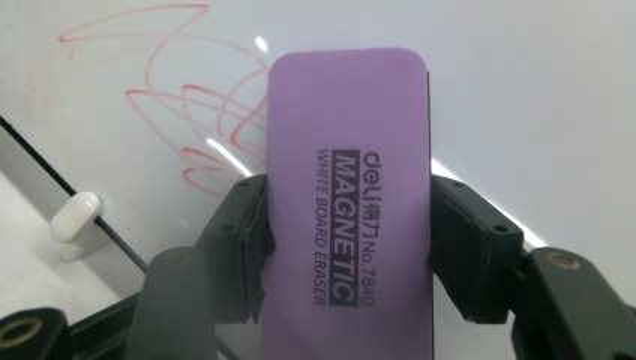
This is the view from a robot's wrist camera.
How far is the spot at pixel (153, 107) from where the picture was taken, in cm? Answer in a sentence.
=> The camera is 13.7 centimeters from the spot at pixel (153, 107).
If I drew a straight line from the spot at pixel (50, 137) to the spot at pixel (27, 240), how long would it be, in cm? Tell me briefly.
=> Close to 4.7 centimeters.
By what amount is the spot at pixel (521, 131) deeper than the spot at pixel (390, 272), in cm? Answer in a sentence.
=> The gap is 3.6 centimeters.
